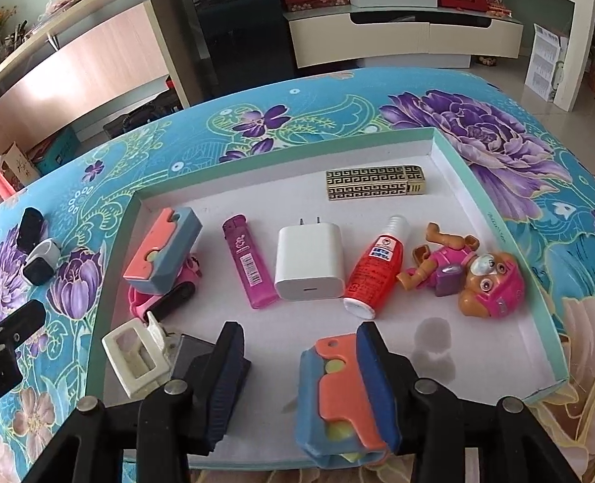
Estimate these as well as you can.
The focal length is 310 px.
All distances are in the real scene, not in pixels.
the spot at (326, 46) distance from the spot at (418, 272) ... 127 cm.
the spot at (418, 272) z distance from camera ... 17 cm.
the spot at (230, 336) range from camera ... 11 cm.
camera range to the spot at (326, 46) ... 110 cm.
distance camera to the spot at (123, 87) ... 116 cm.
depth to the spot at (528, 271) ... 15 cm.
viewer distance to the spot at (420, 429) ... 6 cm.
